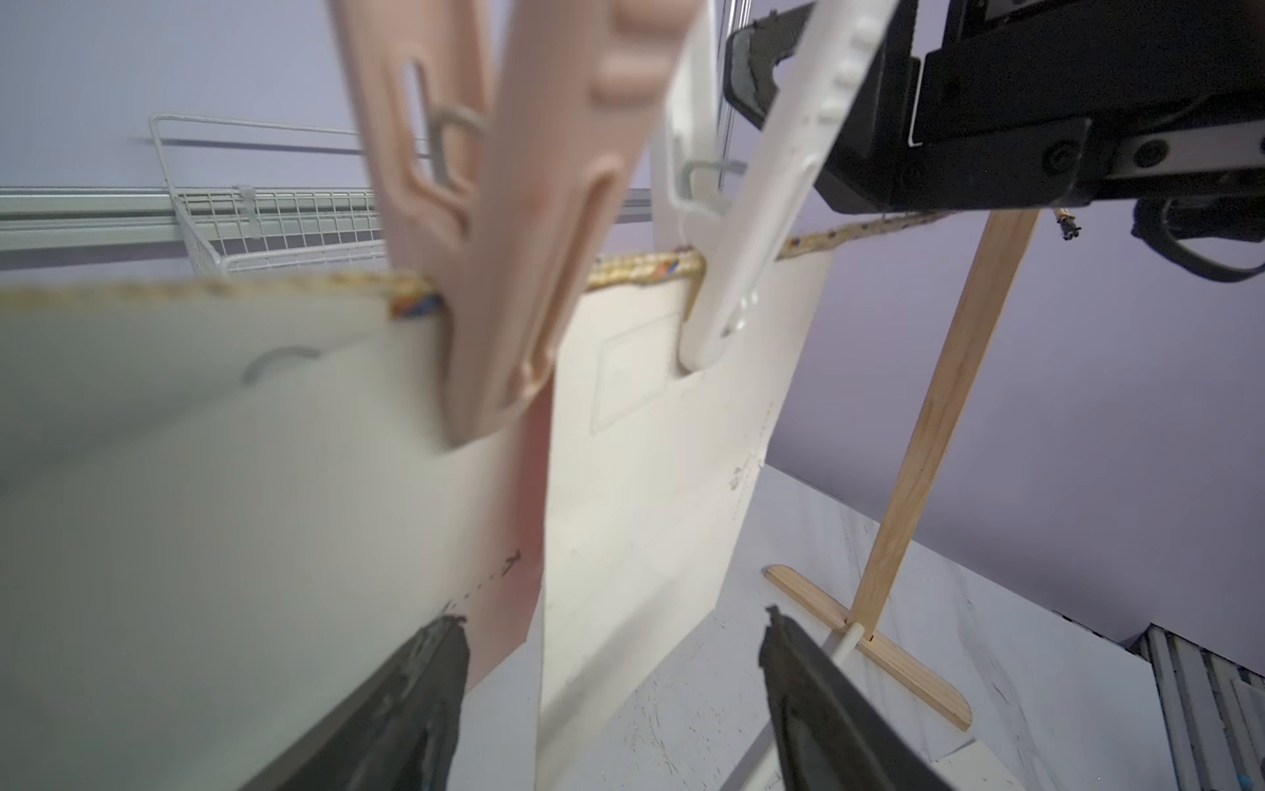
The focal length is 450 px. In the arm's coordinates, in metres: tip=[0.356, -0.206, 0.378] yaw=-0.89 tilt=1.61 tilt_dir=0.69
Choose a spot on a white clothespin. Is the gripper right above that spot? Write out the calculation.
White clothespin: at (746, 225)
Going straight down, the gripper lands at: (623, 640)
Error right in the picture ≈ 0.013 m
Error up in the picture ≈ 0.008 m
Picture right, in the arm's axes = (cos(yaw), sin(yaw)) = (cos(-0.89), sin(-0.89)) = (0.629, -0.777)
Picture up, in the arm's axes = (-sin(yaw), cos(yaw)) = (0.777, 0.629)
Move = error right * picture right + error up * picture up = 0.013 * (0.629, -0.777) + 0.008 * (0.777, 0.629) = (0.014, -0.005) m
New position = tip + move = (0.356, -0.206) + (0.014, -0.005) = (0.370, -0.211) m
Length of the move = sqrt(0.014^2 + (-0.005)^2) = 0.015 m
Lined up (within 0.02 m)? 0.015 < 0.02, so yes
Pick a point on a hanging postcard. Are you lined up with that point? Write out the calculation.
Hanging postcard: at (650, 446)
Going straight down, the gripper lands at: (623, 640)
Error right in the picture ≈ 0.003 m
Error up in the picture ≈ 0.013 m
Picture right, in the arm's axes = (cos(yaw), sin(yaw)) = (cos(-0.89), sin(-0.89)) = (0.629, -0.777)
Picture up, in the arm's axes = (-sin(yaw), cos(yaw)) = (0.777, 0.629)
Move = error right * picture right + error up * picture up = 0.003 * (0.629, -0.777) + 0.013 * (0.777, 0.629) = (0.012, 0.006) m
New position = tip + move = (0.356, -0.206) + (0.012, 0.006) = (0.368, -0.200) m
Length of the move = sqrt(0.012^2 + 0.006^2) = 0.013 m
Lined up (within 0.02 m)? 0.013 < 0.02, so yes
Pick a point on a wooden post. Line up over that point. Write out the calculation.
Wooden post: at (943, 410)
Going straight down, the gripper lands at: (623, 640)
Error right in the picture ≈ 0.278 m
Error up in the picture ≈ 0.270 m
Picture right, in the arm's axes = (cos(yaw), sin(yaw)) = (cos(-0.89), sin(-0.89)) = (0.629, -0.777)
Picture up, in the arm's axes = (-sin(yaw), cos(yaw)) = (0.777, 0.629)
Move = error right * picture right + error up * picture up = 0.278 * (0.629, -0.777) + 0.270 * (0.777, 0.629) = (0.385, -0.046) m
New position = tip + move = (0.356, -0.206) + (0.385, -0.046) = (0.741, -0.252) m
Length of the move = sqrt(0.385^2 + (-0.046)^2) = 0.388 m
Lined up before moving (within 0.02 m)? 0.388 >= 0.02, so no
